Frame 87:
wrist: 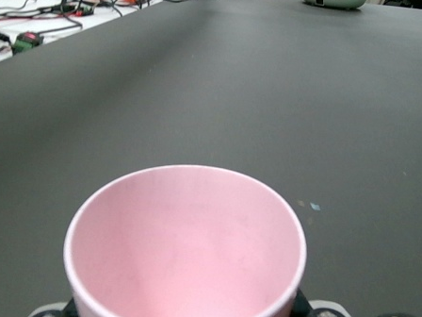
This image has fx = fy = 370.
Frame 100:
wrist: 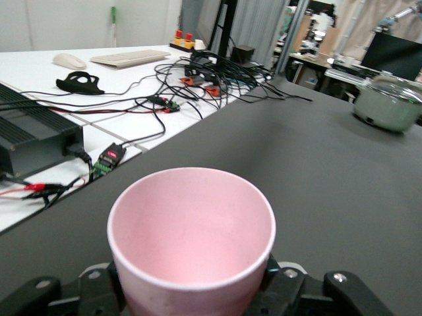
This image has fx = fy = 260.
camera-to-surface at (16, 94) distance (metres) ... 0.485
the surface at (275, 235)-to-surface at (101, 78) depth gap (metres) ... 0.440
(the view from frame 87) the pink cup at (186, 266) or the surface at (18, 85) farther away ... surface at (18, 85)
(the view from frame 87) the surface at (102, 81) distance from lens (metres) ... 0.479
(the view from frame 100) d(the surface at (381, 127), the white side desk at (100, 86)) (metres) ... 1.100
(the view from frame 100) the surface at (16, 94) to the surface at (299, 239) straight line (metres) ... 0.577
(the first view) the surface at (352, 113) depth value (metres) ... 0.443
